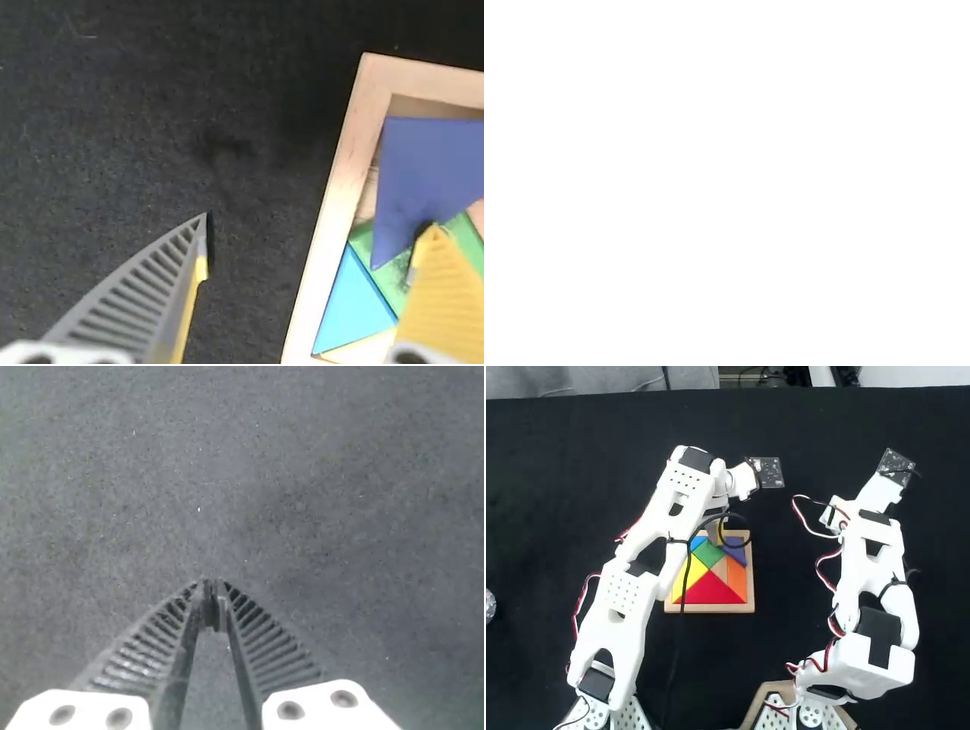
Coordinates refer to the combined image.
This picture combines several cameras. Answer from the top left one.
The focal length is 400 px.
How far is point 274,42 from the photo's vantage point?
0.114m

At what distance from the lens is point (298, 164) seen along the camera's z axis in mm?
127

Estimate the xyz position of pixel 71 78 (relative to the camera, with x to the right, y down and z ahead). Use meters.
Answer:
(-0.055, -0.033, 0.128)

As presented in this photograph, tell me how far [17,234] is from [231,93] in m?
0.103

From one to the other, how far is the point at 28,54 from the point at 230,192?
3.10 inches

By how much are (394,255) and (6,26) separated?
0.141m

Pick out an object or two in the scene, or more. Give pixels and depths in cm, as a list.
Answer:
- blue triangle (447, 165): 11.2 cm

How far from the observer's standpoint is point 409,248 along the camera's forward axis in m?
0.125

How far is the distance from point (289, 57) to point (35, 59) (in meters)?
0.081

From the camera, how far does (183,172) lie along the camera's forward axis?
135 mm

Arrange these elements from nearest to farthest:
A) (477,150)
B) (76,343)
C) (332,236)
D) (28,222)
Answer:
1. (76,343)
2. (477,150)
3. (332,236)
4. (28,222)

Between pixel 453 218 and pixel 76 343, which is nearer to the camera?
pixel 76 343

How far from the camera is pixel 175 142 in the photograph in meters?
0.131

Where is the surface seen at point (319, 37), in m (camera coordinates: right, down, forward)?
(0.022, -0.040, 0.112)

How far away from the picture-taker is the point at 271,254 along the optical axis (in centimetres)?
14.1

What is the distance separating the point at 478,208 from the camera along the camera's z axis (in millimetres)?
121

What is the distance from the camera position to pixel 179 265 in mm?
107

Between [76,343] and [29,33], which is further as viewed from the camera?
[29,33]
